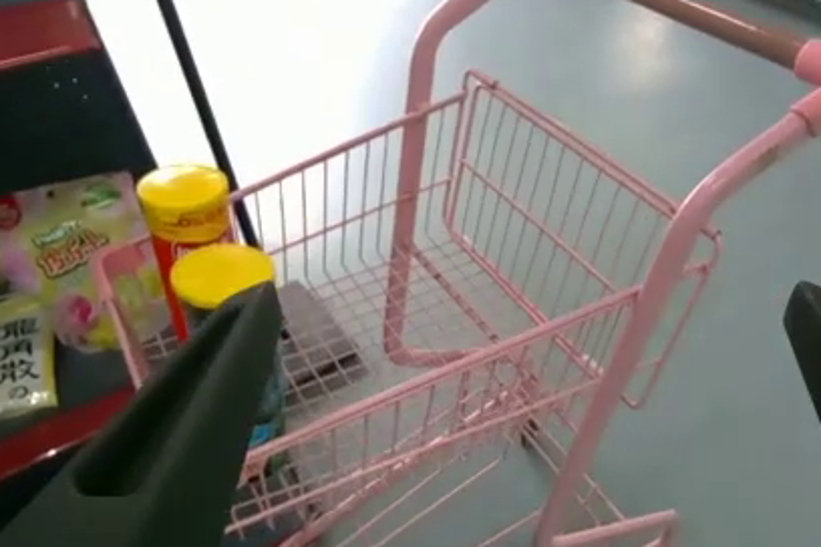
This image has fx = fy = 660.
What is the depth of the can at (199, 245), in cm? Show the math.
Actual size: about 6.5 cm
Edges: (155, 258), (232, 236)
Size in pixels = sqrt((232 - 155)^2 + (258 - 236)^2) = 80 px
Distance = focal length * actual size / size in pixels = 660 * 6.5 / 80 = 53.6 cm
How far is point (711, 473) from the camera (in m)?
1.233
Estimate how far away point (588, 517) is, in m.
1.144
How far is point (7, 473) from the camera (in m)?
0.729
